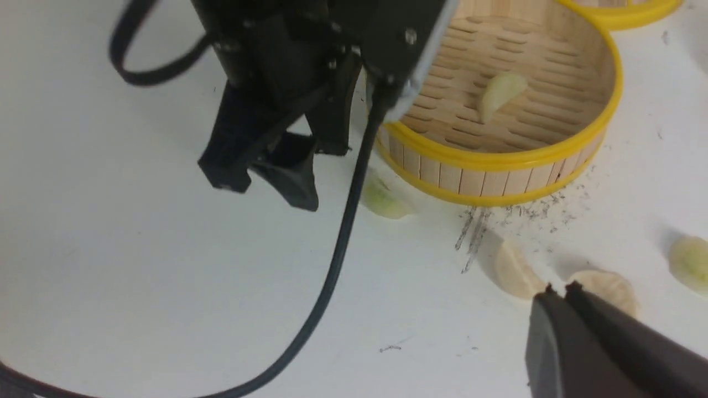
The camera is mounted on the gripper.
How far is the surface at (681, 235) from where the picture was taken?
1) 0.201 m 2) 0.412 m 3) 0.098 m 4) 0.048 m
2
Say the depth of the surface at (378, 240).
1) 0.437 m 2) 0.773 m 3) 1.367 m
1
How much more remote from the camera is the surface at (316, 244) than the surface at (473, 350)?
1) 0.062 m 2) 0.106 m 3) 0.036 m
1
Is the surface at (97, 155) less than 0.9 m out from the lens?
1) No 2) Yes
2
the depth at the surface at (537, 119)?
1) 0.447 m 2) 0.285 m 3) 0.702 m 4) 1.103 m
1
